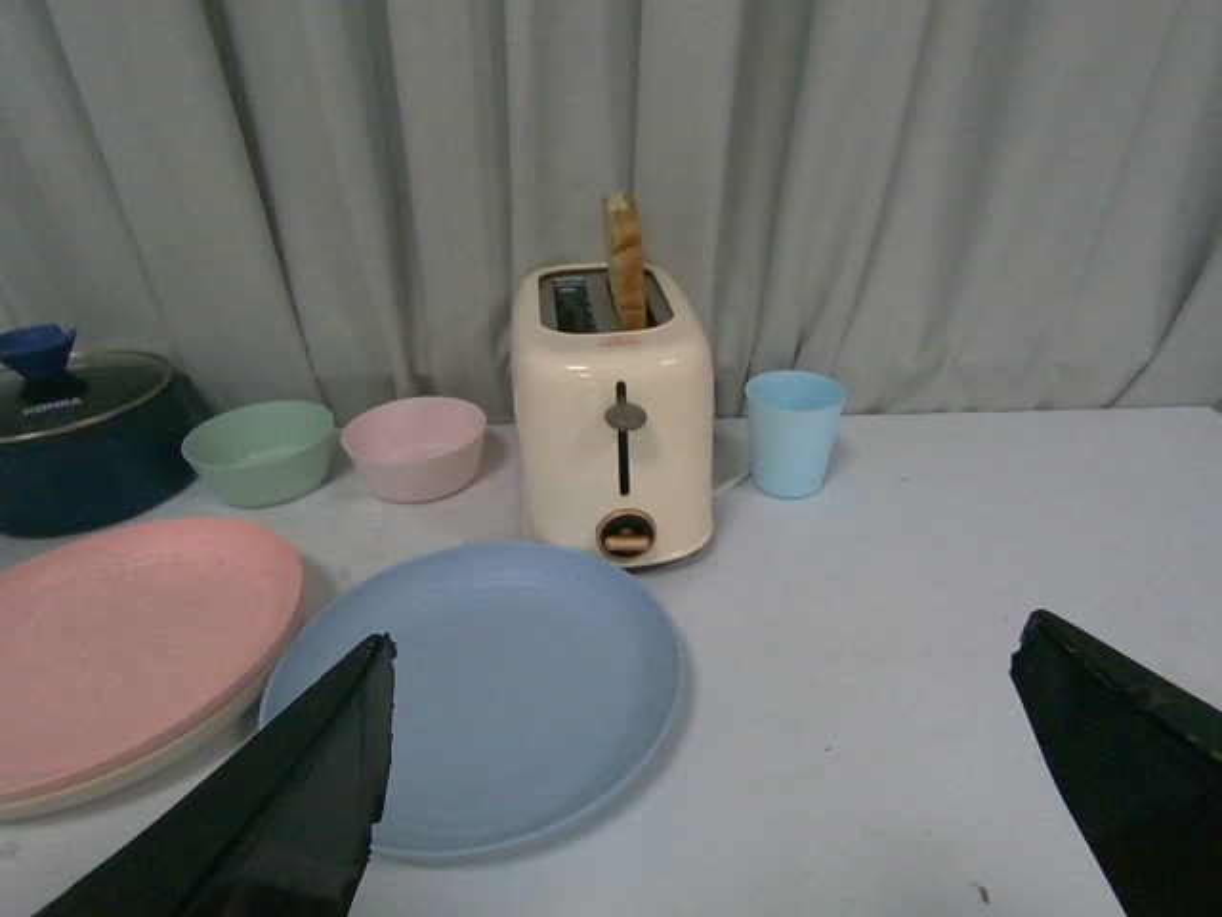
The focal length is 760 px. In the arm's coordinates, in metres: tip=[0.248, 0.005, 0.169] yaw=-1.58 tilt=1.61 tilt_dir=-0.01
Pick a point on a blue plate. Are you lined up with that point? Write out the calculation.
Blue plate: pixel (487, 690)
Going straight down, the gripper lands: below the image
Error right in the image ≈ -0.087 m
Error up in the image ≈ 0.248 m
Image right, in the arm's axes = (cos(yaw), sin(yaw)) = (cos(-1.58), sin(-1.58)) = (-0.009, -1.000)
Image up, in the arm's axes = (-sin(yaw), cos(yaw)) = (1.000, -0.009)
Move = error right × image right + error up × image up = -0.087 × (-0.009, -1.000) + 0.248 × (1.000, -0.009) = (0.249, 0.085) m
Goal = tip + move = (0.248, 0.005) + (0.249, 0.085) = (0.497, 0.090) m
Distance to move = √(0.249² + 0.085²) = 0.263 m
Lined up (within 0.02 m)? 0.263 ≥ 0.02, so no
